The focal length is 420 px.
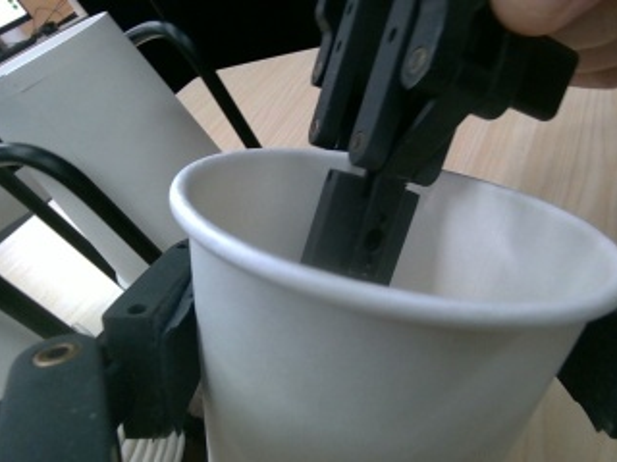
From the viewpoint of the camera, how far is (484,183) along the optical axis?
0.093 metres

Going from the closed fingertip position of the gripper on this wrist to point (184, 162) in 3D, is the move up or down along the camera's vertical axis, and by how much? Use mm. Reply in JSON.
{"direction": "up", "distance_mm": 34}

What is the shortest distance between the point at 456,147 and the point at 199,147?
0.161 metres

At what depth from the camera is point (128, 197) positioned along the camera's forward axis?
154 millimetres

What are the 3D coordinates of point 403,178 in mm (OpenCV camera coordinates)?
(23, -13, 100)

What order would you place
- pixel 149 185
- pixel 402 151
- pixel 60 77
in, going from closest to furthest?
pixel 402 151 < pixel 60 77 < pixel 149 185

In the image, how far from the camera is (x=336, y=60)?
124 mm

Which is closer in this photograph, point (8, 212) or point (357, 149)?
point (357, 149)

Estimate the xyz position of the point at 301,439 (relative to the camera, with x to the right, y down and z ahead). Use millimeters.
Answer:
(-1, 30, 60)

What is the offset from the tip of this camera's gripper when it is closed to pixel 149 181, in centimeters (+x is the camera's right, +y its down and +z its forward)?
(-7.3, -2.5, 4.2)

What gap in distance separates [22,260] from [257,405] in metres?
0.423

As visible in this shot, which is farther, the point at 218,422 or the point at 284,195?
the point at 284,195

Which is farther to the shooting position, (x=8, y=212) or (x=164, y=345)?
(x=8, y=212)

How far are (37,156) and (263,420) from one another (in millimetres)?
107

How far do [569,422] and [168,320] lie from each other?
0.435 feet

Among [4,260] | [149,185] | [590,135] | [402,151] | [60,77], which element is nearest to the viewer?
[402,151]

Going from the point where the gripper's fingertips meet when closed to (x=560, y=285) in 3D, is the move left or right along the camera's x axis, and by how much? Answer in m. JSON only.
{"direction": "right", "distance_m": 0.032}

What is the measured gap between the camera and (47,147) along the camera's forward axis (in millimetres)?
139

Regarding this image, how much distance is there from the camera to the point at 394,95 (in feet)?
0.294

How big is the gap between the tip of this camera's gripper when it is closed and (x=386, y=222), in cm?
2.6

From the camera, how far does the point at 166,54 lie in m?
1.398

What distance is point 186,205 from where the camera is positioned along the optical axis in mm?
62

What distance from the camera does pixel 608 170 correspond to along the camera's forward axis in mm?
196

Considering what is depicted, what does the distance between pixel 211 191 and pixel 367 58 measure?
66mm

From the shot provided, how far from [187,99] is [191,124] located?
424mm

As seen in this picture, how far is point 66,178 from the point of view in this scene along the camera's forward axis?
127 millimetres

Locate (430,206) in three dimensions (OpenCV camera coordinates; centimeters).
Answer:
(3.0, -0.6, 10.2)
